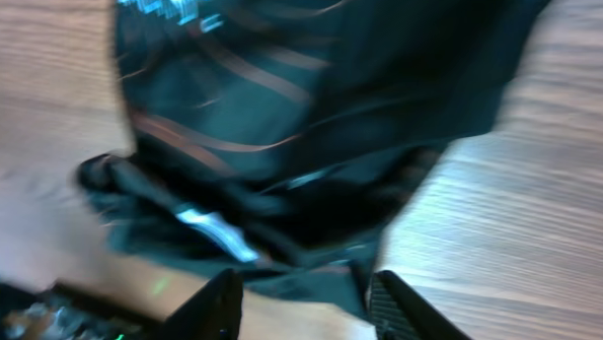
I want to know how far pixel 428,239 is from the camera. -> ~20.6 cm.
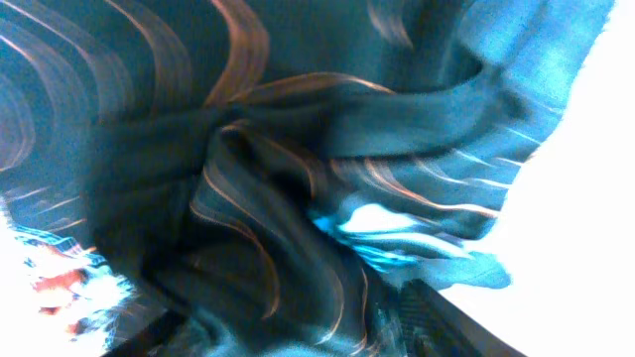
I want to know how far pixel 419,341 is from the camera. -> ~8.0 cm.
